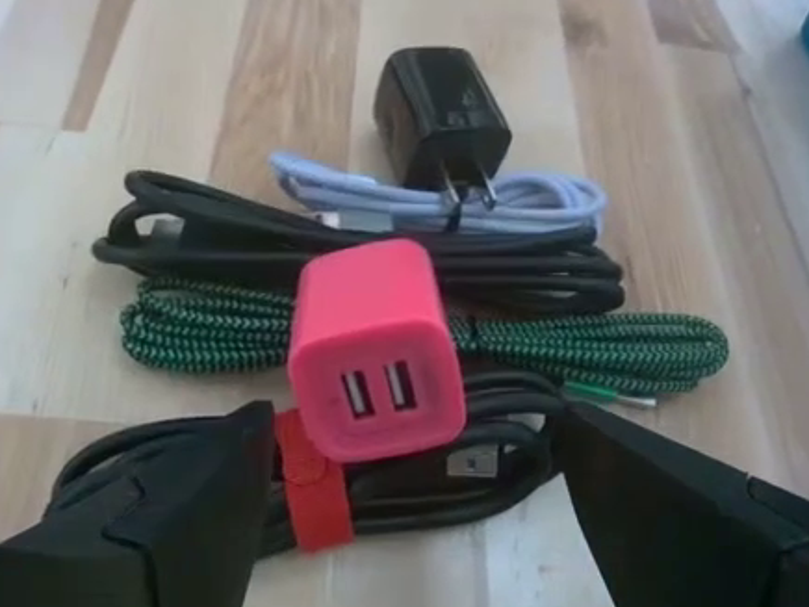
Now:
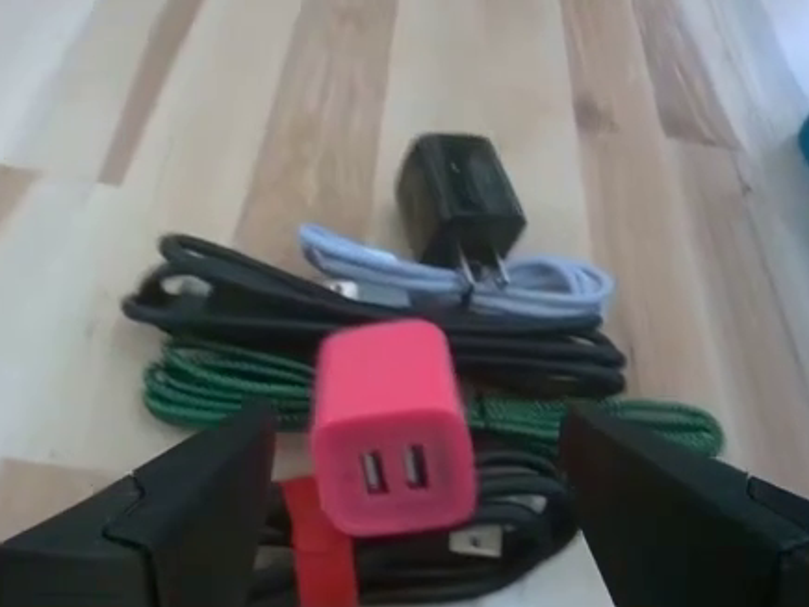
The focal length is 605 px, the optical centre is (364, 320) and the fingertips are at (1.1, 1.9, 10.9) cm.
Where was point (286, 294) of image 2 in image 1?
[263, 226]
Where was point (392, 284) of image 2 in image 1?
[374, 209]
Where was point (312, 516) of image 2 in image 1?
[299, 445]
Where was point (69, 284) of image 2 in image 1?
[39, 234]
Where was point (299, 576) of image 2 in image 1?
[292, 508]
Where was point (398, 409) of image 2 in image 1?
[379, 325]
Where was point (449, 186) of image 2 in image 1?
[429, 102]
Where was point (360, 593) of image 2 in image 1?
[355, 521]
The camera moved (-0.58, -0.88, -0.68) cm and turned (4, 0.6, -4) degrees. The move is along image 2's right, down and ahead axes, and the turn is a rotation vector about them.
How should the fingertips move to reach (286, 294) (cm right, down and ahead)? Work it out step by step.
In image 1: (263, 226)
Lens distortion: small
Corrected for the turn = (263, 226) rotated by (-4, -0.6, 4) degrees = (263, 262)
Disparity in y = 262 − 294 = -32 px
Pixels from centre = 262 − 320 = -58 px
Depth = (focal length × move down − pixels from centre × move ahead) ÷ disparity = (605 × (-0.88) − (-58) × (-0.68)) ÷ (-32) = (-532.4 − 39.44) ÷ (-32) = -571.84 ÷ (-32) = 17.9 cm
Right of the camera = (x − centre x) × depth ÷ focal length = (286 − 364) × 17.9 ÷ 605 = -2.3 cm
Down from the camera = (y − centre y) × depth ÷ focal length = (294 − 320) × 17.9 ÷ 605 = -0.8 cm
Offset = (right, down, depth) − fingertips = (-2.3, -0.8, 17.9) − (1.1, 1.9, 10.9) = (-3.4, -2.7, 7.0) cm
Would the fingertips close on that exact spot? no
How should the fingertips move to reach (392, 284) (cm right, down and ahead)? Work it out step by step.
In image 1: (374, 209)
Lens distortion: small
Corrected for the turn = (374, 209) rotated by (-4, -0.6, 4) degrees = (374, 253)
Disparity in y = 253 − 284 = -31 px
Pixels from centre = 253 − 320 = -67 px
Depth = (focal length × move down − pixels from centre × move ahead) ÷ disparity = (605 × (-0.88) − (-67) × (-0.68)) ÷ (-31) = (-532.4 − 45.56) ÷ (-31) = -577.96 ÷ (-31) = 18.6 cm
Right of the camera = (x − centre x) × depth ÷ focal length = (392 − 364) × 18.6 ÷ 605 = 0.9 cm
Down from the camera = (y − centre y) × depth ÷ focal length = (284 − 320) × 18.6 ÷ 605 = -1.1 cm
Offset = (right, down, depth) − fingertips = (0.9, -1.1, 18.6) − (1.1, 1.9, 10.9) = (-0.2, -3.0, 7.7) cm
Would the fingertips close on that exact spot? no
